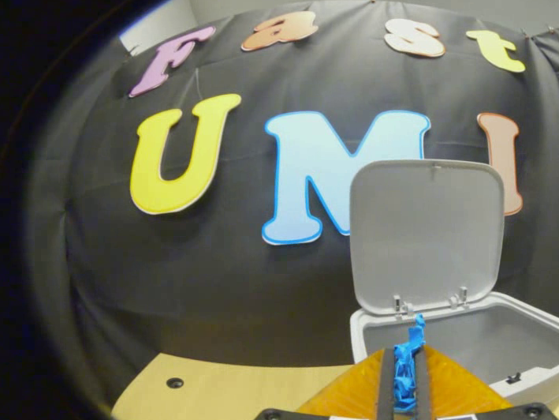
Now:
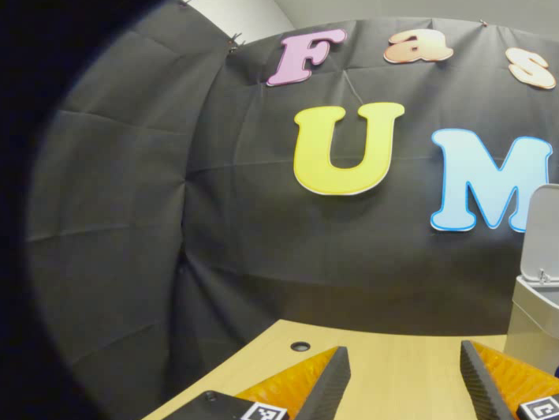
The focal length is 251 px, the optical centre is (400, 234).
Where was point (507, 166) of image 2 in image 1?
[363, 149]
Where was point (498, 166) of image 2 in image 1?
[351, 152]
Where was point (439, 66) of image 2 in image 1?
[297, 46]
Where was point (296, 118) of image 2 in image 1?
[139, 128]
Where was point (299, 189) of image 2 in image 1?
[137, 210]
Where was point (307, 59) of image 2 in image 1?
[169, 63]
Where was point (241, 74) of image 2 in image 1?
[116, 88]
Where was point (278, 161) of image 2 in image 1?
[120, 180]
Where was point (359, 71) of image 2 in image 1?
[212, 66]
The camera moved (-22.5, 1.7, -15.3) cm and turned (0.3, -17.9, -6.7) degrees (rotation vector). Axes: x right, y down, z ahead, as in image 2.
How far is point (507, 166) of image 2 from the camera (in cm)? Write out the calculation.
Same point in image 1: (363, 149)
Lens distortion: too large to triangulate
Estimated depth ≈ 74.6 cm
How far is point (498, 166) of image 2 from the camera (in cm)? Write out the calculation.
Same point in image 1: (351, 152)
Lens distortion: too large to triangulate
Estimated depth ≈ 76.3 cm
